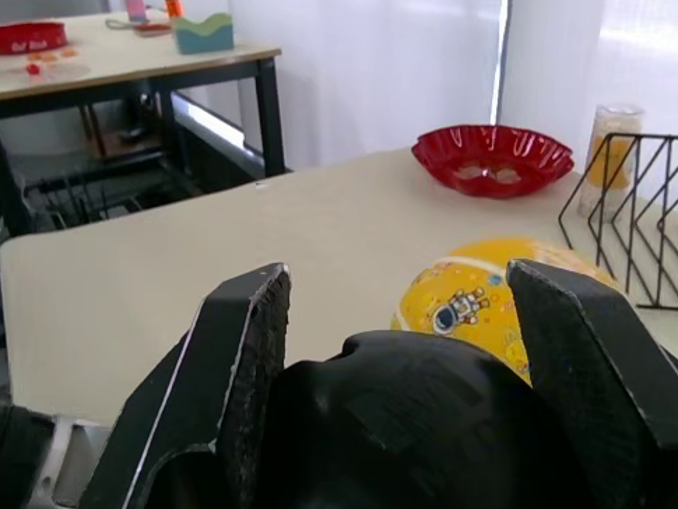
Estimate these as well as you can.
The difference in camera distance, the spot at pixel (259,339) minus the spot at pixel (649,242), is -57.7 centimeters.
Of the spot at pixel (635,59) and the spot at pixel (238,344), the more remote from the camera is the spot at pixel (635,59).
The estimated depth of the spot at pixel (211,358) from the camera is 6.6 centimeters.
